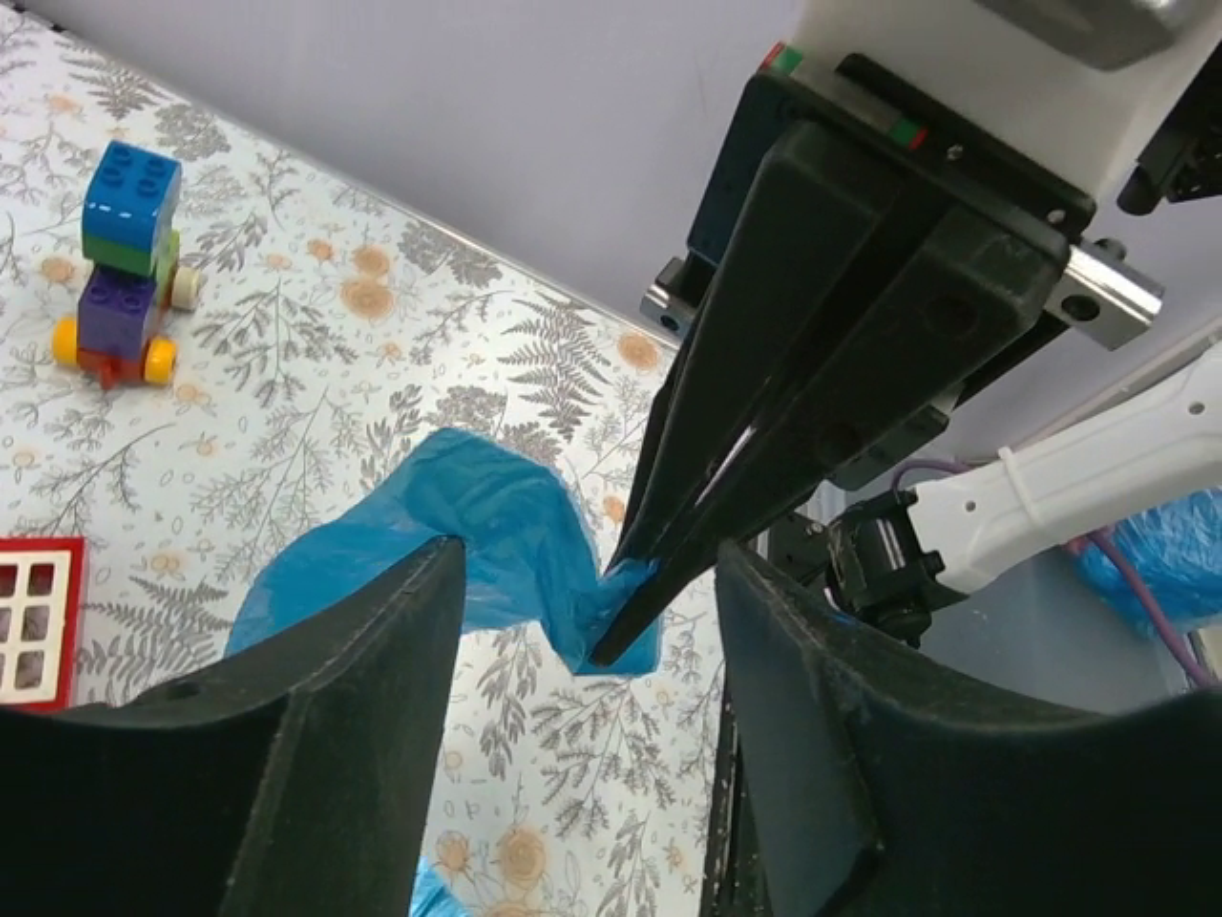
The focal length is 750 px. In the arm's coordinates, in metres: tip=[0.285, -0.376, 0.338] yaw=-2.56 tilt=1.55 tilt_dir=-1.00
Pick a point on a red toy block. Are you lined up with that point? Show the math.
Red toy block: at (41, 568)
Where the gripper would land, going straight down: (334, 850)
Gap right in the image ≈ -0.168 m
Gap up in the image ≈ 0.102 m
Image right, in the arm's axes = (cos(yaw), sin(yaw)) = (cos(-2.56), sin(-2.56)) = (-0.836, -0.549)
Image up, in the arm's axes = (-sin(yaw), cos(yaw)) = (0.549, -0.836)
Move = gap right * image right + gap up * image up = -0.168 * (-0.836, -0.549) + 0.102 * (0.549, -0.836) = (0.196, 0.007) m
New position = tip + move = (0.285, -0.376) + (0.196, 0.007) = (0.481, -0.369) m
Length of the move = sqrt(0.196^2 + 0.007^2) = 0.196 m
Lined up (within 0.02 m)? 0.196 >= 0.02, so no
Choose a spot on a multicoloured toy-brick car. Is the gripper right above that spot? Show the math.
Multicoloured toy-brick car: at (128, 239)
Where the gripper would land, going straight down: (334, 850)
Gap right in the image ≈ -0.179 m
Gap up in the image ≈ 0.248 m
Image right, in the arm's axes = (cos(yaw), sin(yaw)) = (cos(-2.56), sin(-2.56)) = (-0.836, -0.549)
Image up, in the arm's axes = (-sin(yaw), cos(yaw)) = (0.549, -0.836)
Move = gap right * image right + gap up * image up = -0.179 * (-0.836, -0.549) + 0.248 * (0.549, -0.836) = (0.286, -0.109) m
New position = tip + move = (0.285, -0.376) + (0.286, -0.109) = (0.571, -0.485) m
Length of the move = sqrt(0.286^2 + (-0.109)^2) = 0.306 m
Lined up (within 0.02 m)? 0.306 >= 0.02, so no
